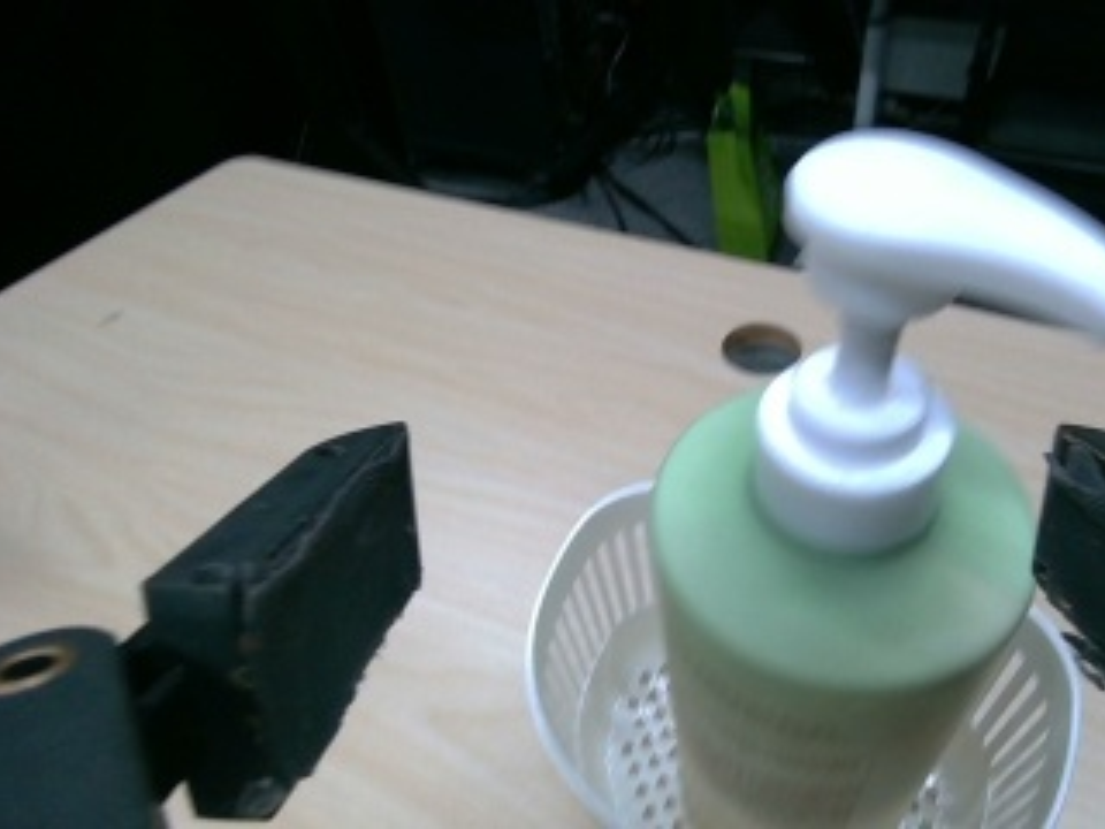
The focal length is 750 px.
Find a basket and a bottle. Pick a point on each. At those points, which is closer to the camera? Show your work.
Basket: pixel (996, 785), depth ≈ 25.1 cm
Bottle: pixel (844, 516), depth ≈ 12.8 cm
Depths: 12.8 < 25.1
Closer to the camera: bottle
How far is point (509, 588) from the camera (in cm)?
36.5
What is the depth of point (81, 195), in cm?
131.7
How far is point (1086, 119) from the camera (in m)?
1.084
